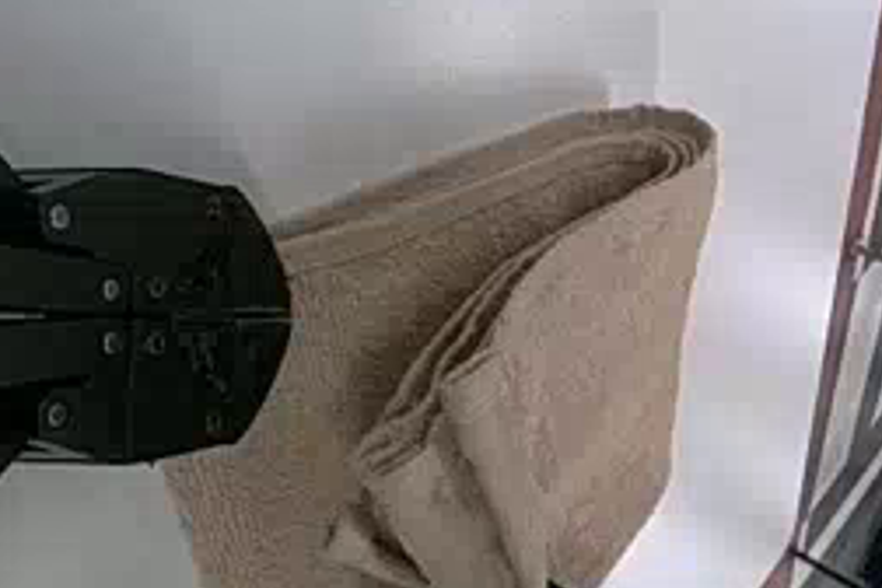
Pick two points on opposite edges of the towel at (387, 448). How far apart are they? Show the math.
Real size ≈ 19.3 cm
Edge pixels: (184, 521), (681, 343)
Size in pixels = √((681 − 184)² + (521 − 343)²) = 528 px
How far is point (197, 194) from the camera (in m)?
0.155
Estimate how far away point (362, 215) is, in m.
0.217
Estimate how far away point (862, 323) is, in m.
4.037
